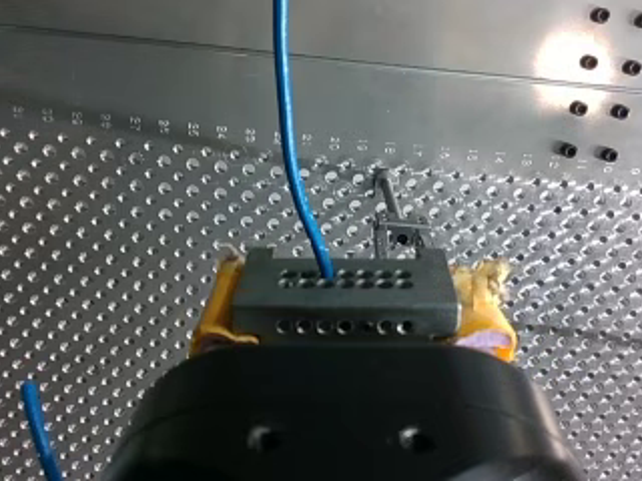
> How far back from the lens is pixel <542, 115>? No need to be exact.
Close to 17 in.
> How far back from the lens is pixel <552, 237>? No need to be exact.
Close to 19 in.
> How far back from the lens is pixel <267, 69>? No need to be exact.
Close to 17 in.
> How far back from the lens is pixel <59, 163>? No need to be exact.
Close to 18 in.
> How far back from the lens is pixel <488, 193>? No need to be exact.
Close to 18 in.
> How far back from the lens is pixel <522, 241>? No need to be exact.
Close to 19 in.
